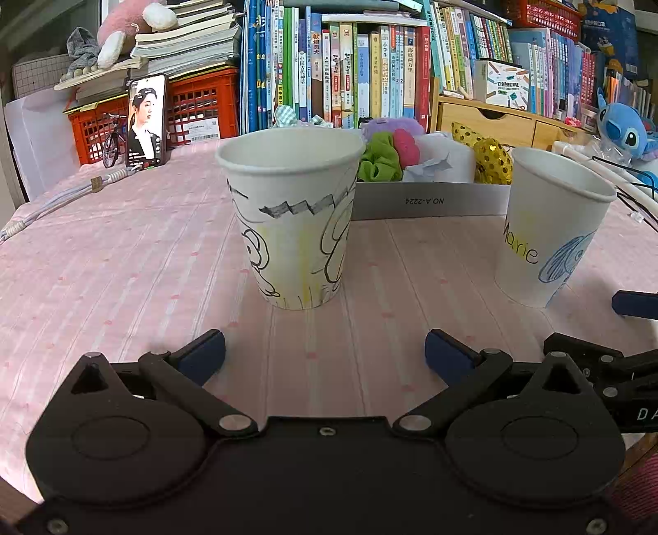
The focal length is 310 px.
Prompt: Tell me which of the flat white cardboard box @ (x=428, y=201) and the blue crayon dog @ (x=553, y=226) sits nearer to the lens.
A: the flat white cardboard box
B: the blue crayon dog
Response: B

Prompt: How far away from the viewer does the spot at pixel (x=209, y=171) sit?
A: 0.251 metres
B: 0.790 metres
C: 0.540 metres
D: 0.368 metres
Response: D

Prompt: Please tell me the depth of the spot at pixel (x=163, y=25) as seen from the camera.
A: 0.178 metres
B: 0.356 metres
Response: B

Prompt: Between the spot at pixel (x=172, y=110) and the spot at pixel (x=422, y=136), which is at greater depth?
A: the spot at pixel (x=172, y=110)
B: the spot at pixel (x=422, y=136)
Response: A

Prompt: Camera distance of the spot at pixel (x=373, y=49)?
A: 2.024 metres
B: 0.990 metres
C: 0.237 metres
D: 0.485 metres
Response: D

